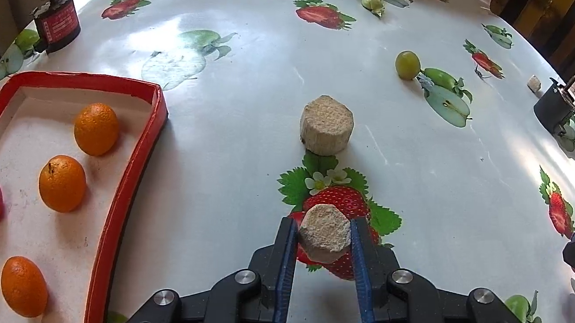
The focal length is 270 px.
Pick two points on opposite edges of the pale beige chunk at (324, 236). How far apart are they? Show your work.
True span: about 2.7 cm
Endpoints: (323, 204), (326, 264)
Span in pixels = sqrt((326 - 323)^2 + (264 - 204)^2) = 60 px
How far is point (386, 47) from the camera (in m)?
0.290
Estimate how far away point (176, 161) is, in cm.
15.7
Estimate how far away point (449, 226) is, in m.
0.176
